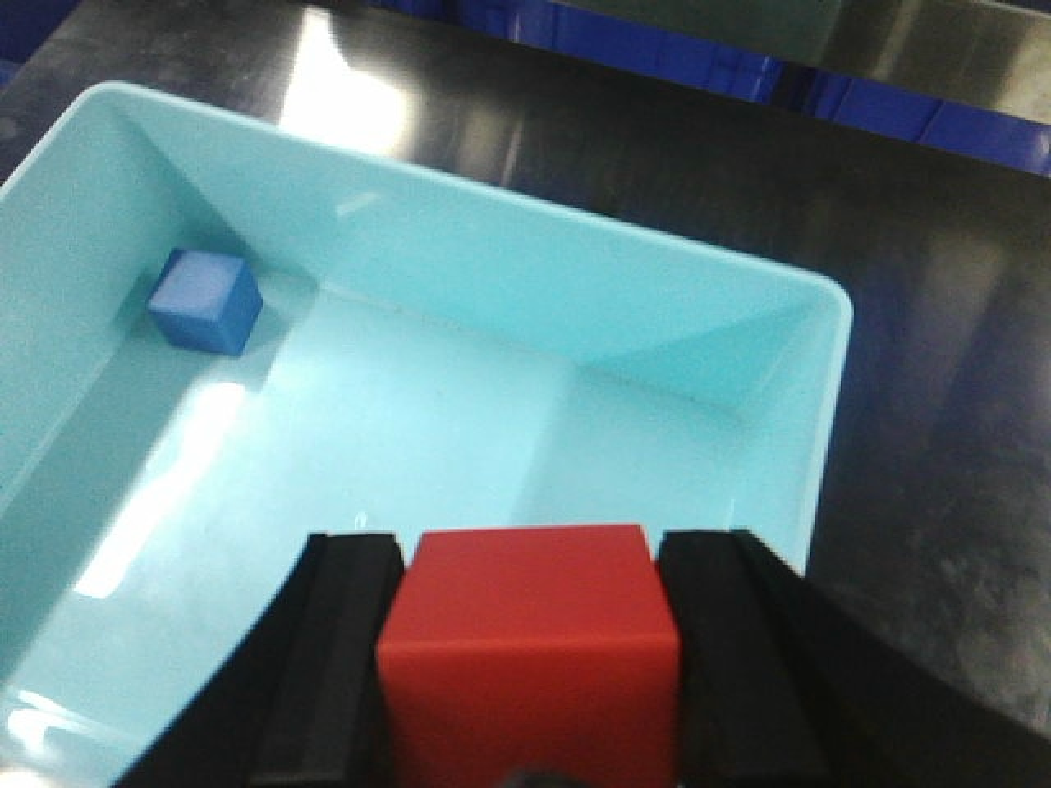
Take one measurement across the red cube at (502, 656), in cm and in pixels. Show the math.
Real span ≈ 3.4 cm
Opposite edges: (378, 656), (679, 656)
Apparent span = 679 − 378 = 301 px
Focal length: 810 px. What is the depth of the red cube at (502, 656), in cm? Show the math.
Depth = focal length × real span / apparent span = 810 × 3.4 / 301 = 9.1 cm
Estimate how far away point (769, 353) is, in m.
0.346
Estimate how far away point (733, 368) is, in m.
0.363
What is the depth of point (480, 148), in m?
0.476
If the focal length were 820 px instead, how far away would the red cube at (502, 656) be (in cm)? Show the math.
Depth = focal length × real span / apparent span = 820 × 3.4 / 301 = 9.3 cm
